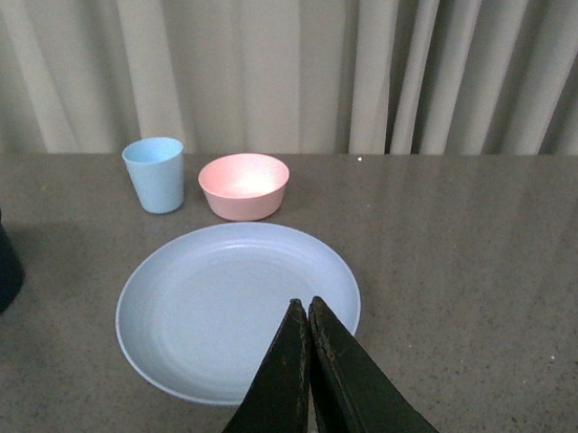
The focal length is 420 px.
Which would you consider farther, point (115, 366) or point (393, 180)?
point (393, 180)

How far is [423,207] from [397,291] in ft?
0.60

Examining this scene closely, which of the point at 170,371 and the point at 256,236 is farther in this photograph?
the point at 256,236

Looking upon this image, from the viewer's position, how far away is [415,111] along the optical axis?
2.210ft

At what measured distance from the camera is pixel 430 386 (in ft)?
1.14

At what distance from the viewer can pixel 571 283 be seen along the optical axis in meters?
0.46

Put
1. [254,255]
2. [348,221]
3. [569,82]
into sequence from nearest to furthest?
[254,255]
[348,221]
[569,82]

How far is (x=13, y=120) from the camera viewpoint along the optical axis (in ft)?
2.35

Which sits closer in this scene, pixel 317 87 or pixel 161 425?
pixel 161 425

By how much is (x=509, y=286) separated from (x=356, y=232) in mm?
177

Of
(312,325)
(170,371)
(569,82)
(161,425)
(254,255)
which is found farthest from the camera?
(569,82)

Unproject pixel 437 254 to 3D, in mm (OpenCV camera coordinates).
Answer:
(173, 44, 492)

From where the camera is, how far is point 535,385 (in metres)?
0.35

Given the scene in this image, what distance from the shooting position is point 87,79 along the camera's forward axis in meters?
0.65

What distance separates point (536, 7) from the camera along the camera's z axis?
60.9 cm

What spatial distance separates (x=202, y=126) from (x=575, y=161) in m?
0.62

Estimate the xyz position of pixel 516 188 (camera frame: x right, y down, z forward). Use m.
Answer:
(0.336, -0.042, 0.626)

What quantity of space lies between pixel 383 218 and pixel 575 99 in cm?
40.4

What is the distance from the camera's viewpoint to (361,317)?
40.8 cm

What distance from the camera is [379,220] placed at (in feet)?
1.80

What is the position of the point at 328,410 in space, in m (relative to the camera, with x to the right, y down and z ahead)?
(0.008, 0.037, 0.080)

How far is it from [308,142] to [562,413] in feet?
1.65

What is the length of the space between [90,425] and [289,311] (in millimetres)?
303
